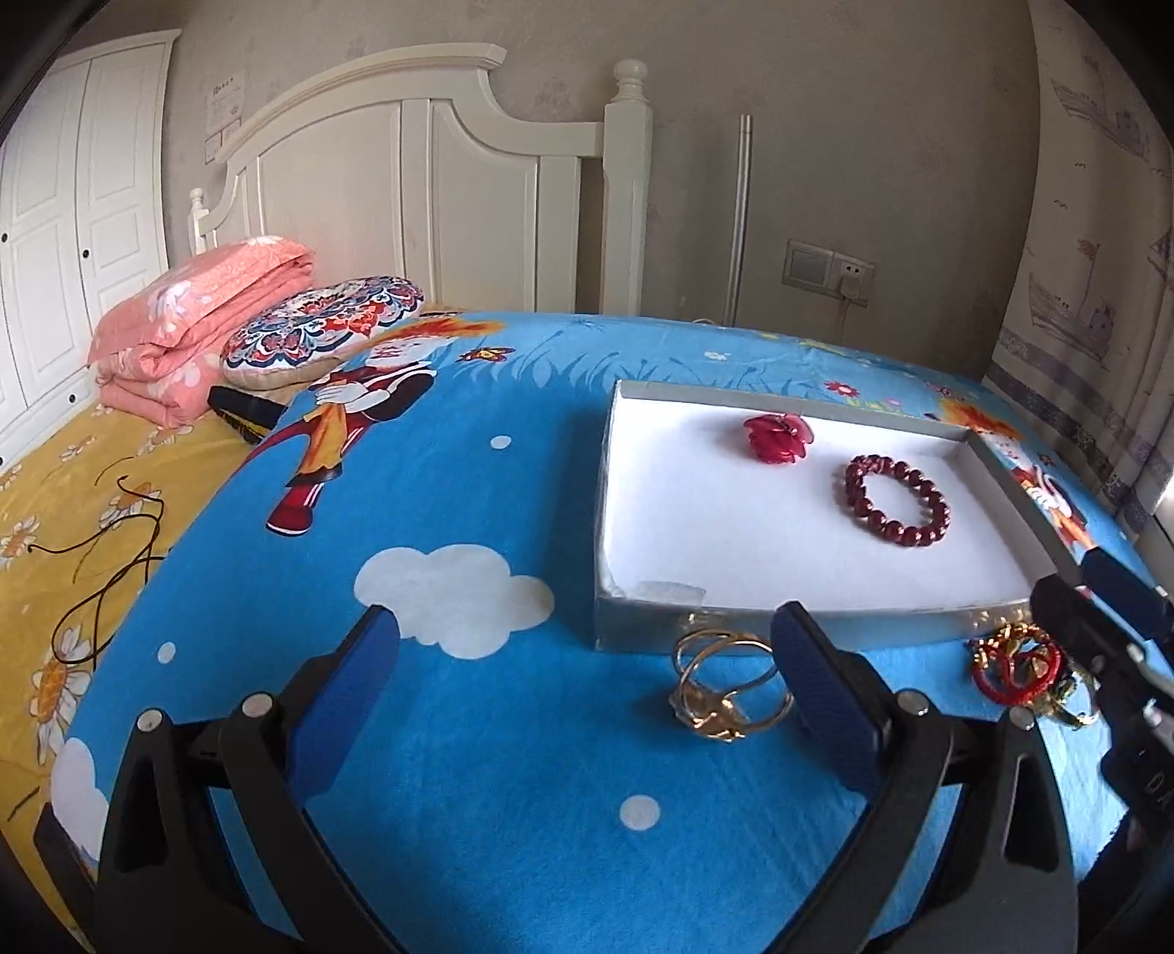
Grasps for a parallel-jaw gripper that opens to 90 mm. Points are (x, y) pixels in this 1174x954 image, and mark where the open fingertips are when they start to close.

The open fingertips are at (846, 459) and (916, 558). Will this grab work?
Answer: Yes

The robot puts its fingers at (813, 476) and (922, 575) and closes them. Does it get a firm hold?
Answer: No

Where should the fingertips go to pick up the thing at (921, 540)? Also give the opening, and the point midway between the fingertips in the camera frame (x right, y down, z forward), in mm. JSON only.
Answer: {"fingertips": [[834, 468], [952, 539]], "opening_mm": 90, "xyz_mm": [185, 12, 226]}

